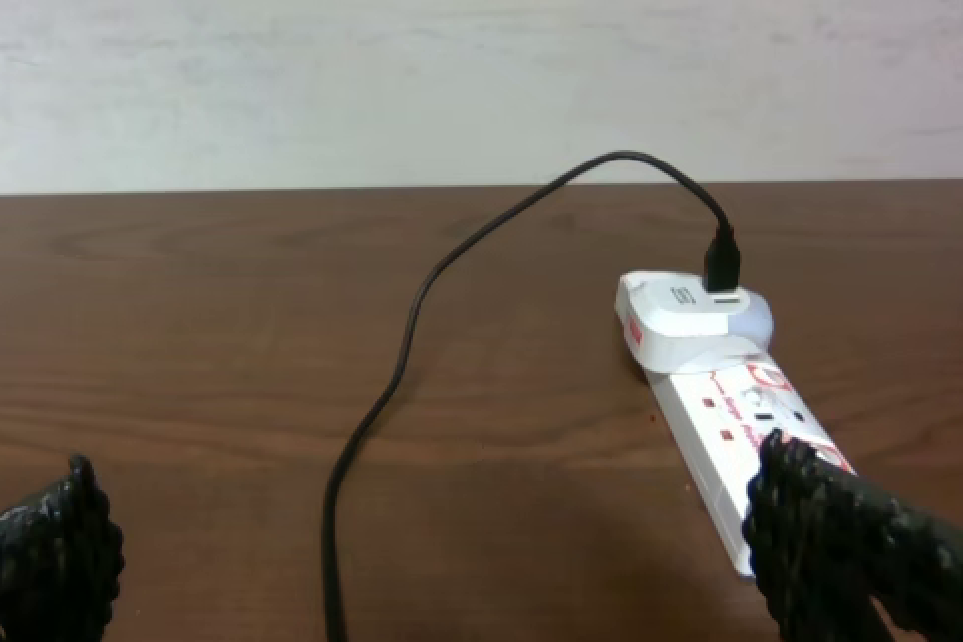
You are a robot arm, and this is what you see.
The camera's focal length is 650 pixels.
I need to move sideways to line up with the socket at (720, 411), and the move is 14.6 centimetres to the right.
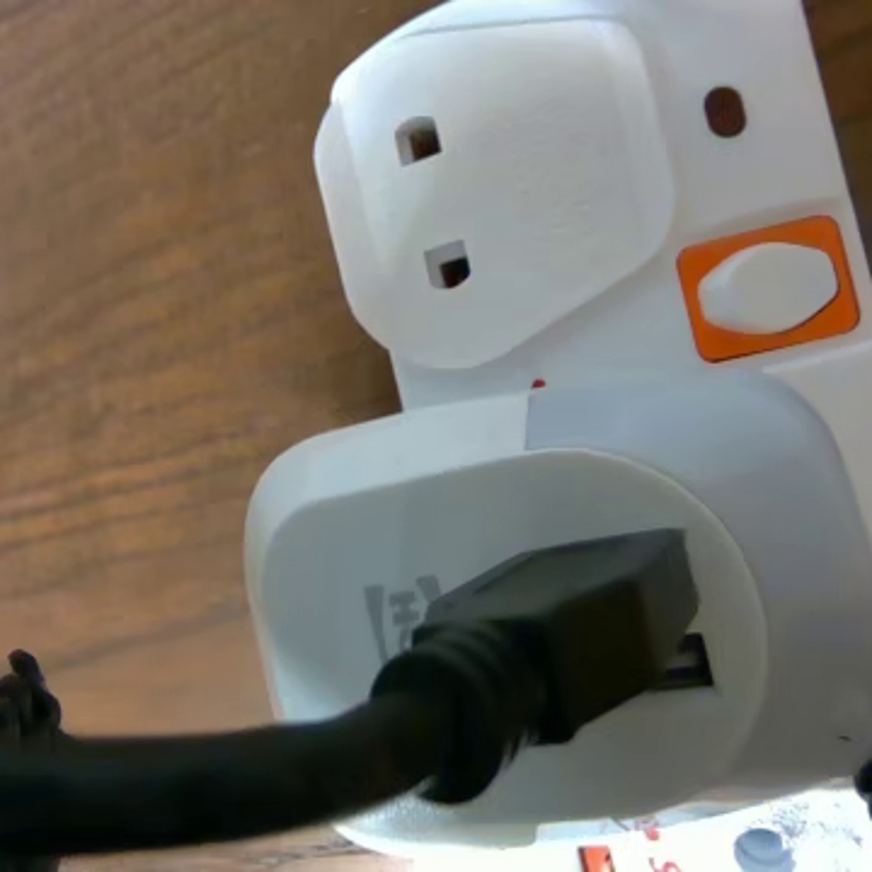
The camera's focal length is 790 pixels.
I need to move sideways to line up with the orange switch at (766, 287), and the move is 4.3 centimetres to the right.
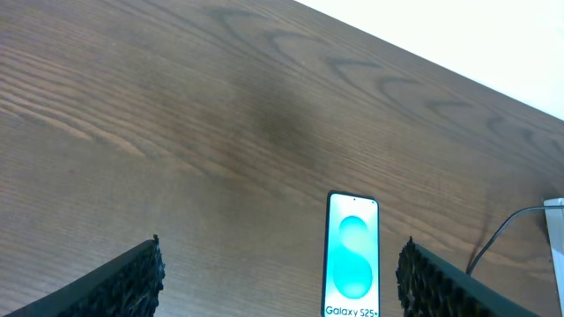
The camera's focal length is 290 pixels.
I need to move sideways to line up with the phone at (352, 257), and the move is 8.8 centimetres to the right.
